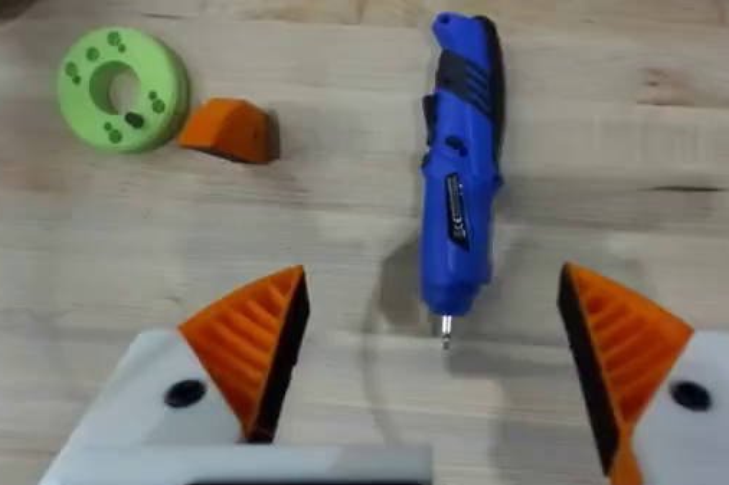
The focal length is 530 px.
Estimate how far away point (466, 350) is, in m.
0.390
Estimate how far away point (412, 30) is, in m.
0.382
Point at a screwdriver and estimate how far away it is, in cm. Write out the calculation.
Location: (458, 173)
Edge pixels: (423, 180), (500, 181)
Size in pixels = sqrt((500 - 423)^2 + (181 - 180)^2) = 77 px
Physical size: about 5.2 cm
Depth = focal length * physical size / size in pixels = 530 * 5.2 / 77 = 35.8 cm
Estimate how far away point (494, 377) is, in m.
0.390
